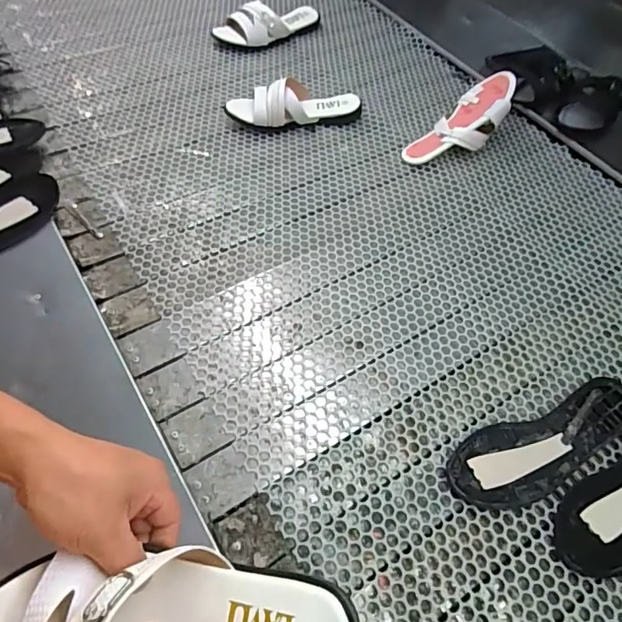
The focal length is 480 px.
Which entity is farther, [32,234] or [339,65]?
[339,65]

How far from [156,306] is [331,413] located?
276mm

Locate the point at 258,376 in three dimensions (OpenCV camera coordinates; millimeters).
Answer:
(-66, 82, 605)

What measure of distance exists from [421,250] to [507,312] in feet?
0.51

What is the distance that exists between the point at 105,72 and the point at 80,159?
268mm

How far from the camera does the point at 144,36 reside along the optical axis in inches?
40.97

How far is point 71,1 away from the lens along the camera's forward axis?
1127 mm

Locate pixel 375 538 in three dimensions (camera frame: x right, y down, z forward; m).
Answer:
(0.068, 0.239, 0.506)

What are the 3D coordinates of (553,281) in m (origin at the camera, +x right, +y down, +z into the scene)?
(0.361, -0.045, 0.720)

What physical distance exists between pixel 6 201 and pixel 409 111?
0.71 meters

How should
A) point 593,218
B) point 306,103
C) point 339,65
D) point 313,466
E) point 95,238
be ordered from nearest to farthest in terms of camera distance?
point 313,466, point 95,238, point 593,218, point 306,103, point 339,65

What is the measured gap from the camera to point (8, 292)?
2.027 ft

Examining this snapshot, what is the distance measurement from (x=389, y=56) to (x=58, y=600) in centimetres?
110.1

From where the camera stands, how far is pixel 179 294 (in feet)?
2.17

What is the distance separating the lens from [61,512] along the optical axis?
29.9cm

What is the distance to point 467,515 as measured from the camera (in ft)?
1.73

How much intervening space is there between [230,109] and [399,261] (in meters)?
0.43

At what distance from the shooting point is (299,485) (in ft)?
1.75

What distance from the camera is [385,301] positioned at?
0.68m

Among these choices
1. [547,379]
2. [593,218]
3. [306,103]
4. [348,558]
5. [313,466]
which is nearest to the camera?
[348,558]

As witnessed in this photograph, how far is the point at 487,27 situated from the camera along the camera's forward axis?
1.10 m

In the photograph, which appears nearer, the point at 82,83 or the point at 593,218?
the point at 593,218

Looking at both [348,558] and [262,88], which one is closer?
[348,558]
